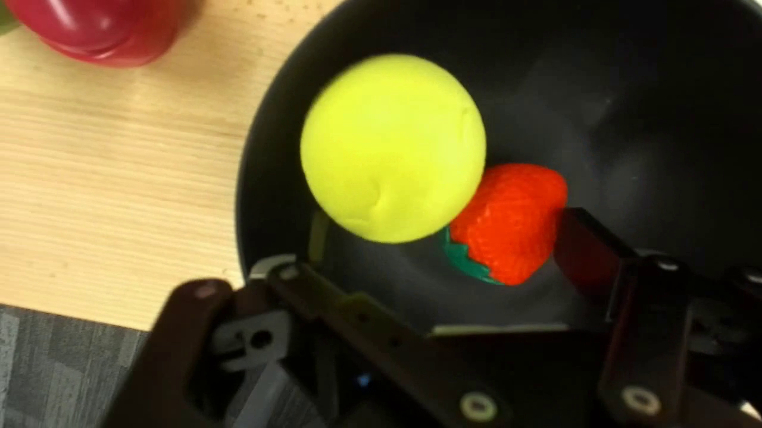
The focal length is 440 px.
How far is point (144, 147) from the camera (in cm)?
20.5
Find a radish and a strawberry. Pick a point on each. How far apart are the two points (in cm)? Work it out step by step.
Radish: pixel (113, 29), depth ≈ 14.4 cm
Strawberry: pixel (517, 220), depth ≈ 15.7 cm
Difference in the image plane ≈ 15.1 cm
Depth difference = 15.7 - 14.4 = 1.3 cm
Total distance = sqrt(difference in the image plane^2 + depth difference^2) = sqrt(15.1^2 + 1.3^2) = 15.2 cm
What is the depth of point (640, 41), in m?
0.14
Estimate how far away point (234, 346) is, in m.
0.10
